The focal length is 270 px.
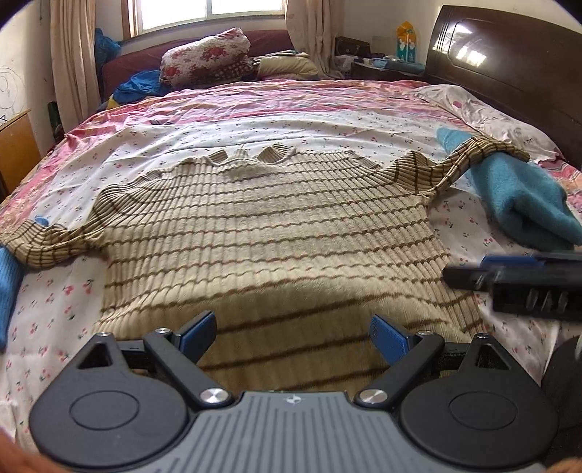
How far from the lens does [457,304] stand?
0.211m

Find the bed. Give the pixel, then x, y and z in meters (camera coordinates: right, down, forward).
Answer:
[255,120], at (-0.091, -0.314, 0.583)

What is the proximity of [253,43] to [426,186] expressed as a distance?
2029mm

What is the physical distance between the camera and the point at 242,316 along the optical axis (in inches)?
7.56

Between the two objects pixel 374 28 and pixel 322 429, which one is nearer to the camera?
pixel 322 429

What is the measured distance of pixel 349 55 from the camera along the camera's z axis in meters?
1.707

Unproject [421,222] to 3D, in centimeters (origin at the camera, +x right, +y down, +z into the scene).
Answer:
(14.8, -3.5, 29.0)

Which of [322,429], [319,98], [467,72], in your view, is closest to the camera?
[322,429]

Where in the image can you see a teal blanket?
(524, 193)

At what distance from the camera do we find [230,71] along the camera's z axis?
142.6cm

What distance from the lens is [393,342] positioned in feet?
0.363

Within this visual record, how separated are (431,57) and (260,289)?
177.8 cm

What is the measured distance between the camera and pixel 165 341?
0.087 metres

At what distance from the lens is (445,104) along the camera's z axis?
2.724ft

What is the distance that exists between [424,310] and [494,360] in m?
0.112

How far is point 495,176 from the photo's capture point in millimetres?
298

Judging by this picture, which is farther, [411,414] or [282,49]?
[282,49]

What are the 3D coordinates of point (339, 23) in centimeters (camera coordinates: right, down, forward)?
(38.5, -194.0, 165.5)

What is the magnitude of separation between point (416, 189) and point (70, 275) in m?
0.457
